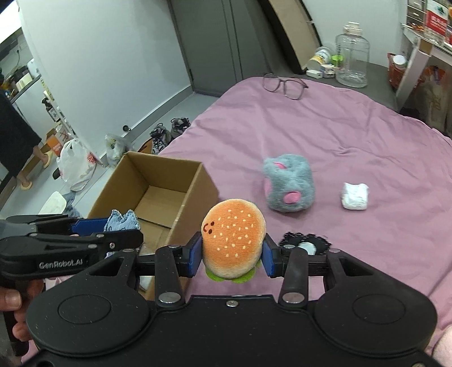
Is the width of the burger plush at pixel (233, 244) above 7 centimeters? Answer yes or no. No.
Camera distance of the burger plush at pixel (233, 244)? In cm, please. 12.0 centimeters.
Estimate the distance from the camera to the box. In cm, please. 36.2 centimeters.
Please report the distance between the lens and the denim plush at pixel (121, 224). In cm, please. 18.4 centimeters.
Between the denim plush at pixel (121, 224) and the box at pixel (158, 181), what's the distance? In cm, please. 18.5 centimeters.
